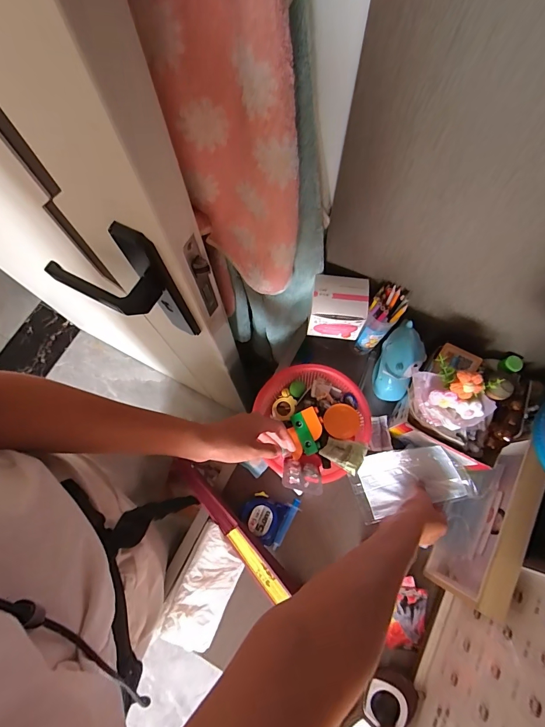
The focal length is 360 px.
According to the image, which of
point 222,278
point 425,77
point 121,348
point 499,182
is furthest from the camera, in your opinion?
point 121,348

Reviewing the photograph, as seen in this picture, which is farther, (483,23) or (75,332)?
(75,332)

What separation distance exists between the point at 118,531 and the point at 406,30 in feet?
1.606

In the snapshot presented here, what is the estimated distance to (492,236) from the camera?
14.59 inches

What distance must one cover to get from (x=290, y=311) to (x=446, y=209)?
0.278 metres

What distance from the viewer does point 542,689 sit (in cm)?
33.3

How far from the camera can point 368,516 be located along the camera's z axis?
0.564m

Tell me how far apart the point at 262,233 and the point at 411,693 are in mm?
613

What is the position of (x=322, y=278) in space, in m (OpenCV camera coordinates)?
(0.072, -0.123, 0.524)

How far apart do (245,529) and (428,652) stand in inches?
11.86

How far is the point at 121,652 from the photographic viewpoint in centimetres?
35.7

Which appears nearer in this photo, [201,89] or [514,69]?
[514,69]

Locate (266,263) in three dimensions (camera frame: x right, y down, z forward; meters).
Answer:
(-0.007, -0.122, 0.442)

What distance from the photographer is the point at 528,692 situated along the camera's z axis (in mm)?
343

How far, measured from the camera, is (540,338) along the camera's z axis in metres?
0.462

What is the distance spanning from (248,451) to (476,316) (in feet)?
1.147

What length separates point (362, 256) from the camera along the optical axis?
1.617ft

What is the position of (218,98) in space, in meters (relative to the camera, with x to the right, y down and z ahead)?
(-0.044, -0.217, 0.295)

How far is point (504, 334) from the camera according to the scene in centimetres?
48.9

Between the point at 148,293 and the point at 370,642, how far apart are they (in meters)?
0.395

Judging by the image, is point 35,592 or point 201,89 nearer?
point 35,592

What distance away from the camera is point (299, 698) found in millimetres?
239

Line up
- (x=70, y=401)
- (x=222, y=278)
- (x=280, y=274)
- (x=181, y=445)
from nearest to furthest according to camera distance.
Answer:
(x=70, y=401) < (x=181, y=445) < (x=280, y=274) < (x=222, y=278)
